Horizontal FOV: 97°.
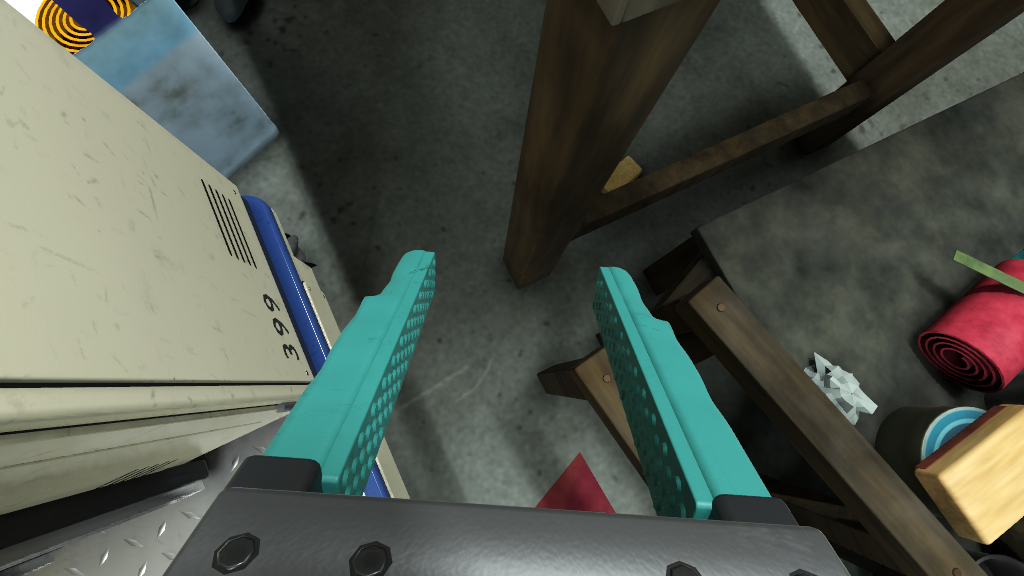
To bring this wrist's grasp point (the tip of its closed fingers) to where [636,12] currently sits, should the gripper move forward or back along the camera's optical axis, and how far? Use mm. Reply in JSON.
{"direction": "back", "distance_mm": 47}

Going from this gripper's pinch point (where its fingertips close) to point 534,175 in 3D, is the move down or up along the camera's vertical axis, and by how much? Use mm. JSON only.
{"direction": "up", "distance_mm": 87}

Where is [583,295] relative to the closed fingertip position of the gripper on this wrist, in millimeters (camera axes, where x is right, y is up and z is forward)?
(108, -15, 526)

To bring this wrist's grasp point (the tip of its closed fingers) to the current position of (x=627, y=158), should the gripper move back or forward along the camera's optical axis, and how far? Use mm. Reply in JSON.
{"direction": "forward", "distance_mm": 555}

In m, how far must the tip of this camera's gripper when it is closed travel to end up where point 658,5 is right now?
0.094

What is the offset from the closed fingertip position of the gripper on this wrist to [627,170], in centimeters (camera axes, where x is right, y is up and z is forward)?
(18.2, 18.3, 55.0)

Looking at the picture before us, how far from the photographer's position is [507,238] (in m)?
0.585

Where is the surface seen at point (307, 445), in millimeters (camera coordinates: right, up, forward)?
(-35, -27, 78)

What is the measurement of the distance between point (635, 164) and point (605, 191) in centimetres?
6.6

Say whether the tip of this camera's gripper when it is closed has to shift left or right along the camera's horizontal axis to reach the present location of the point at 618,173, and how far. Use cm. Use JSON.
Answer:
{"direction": "right", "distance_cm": 16.7}

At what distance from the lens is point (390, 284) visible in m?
0.137

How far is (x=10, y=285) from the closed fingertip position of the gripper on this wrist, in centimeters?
19.6

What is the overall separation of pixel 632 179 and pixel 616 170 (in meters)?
0.029

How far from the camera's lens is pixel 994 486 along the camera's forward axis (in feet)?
1.173

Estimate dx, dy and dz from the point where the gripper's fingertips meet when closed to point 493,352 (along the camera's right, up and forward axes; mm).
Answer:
(-29, -98, 500)

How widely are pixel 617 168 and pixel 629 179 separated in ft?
0.085

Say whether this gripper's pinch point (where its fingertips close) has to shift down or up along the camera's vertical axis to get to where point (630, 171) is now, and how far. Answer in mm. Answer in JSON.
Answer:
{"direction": "up", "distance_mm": 182}

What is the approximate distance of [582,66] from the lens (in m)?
0.219

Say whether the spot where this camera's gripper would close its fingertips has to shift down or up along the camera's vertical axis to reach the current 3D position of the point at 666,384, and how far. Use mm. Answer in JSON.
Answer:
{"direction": "down", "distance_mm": 25}

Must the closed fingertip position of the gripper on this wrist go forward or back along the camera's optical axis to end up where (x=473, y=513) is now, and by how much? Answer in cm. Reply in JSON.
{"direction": "back", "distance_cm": 10.9}
